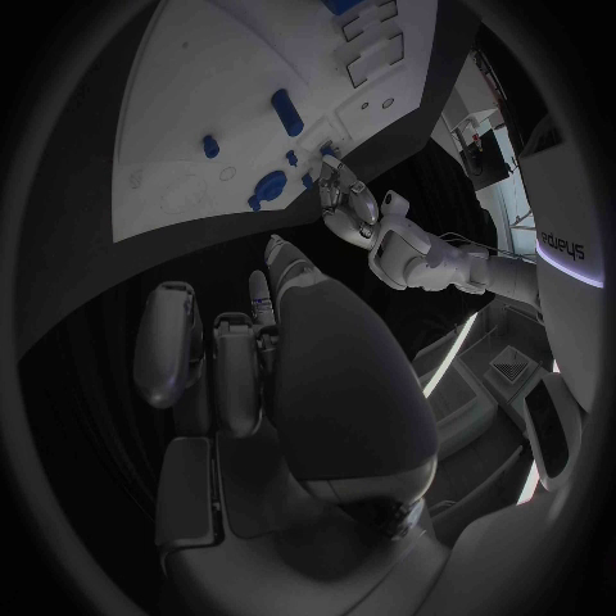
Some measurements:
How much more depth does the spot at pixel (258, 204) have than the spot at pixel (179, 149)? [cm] 19.4 cm
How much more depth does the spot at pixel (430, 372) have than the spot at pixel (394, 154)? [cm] 146.1 cm
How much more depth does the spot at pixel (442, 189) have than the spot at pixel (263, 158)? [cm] 78.1 cm
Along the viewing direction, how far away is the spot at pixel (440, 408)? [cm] 159.2 cm
